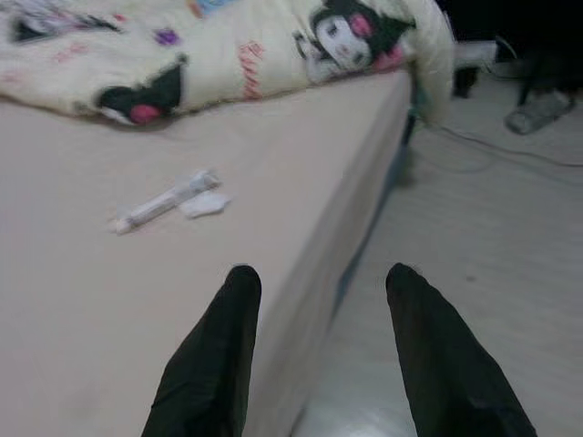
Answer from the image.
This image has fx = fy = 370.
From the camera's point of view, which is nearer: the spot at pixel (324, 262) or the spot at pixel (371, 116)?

It's the spot at pixel (324, 262).

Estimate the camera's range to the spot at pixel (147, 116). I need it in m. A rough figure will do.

0.55 meters or so.

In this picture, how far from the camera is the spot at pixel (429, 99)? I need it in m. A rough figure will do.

I'd estimate 0.78 meters.

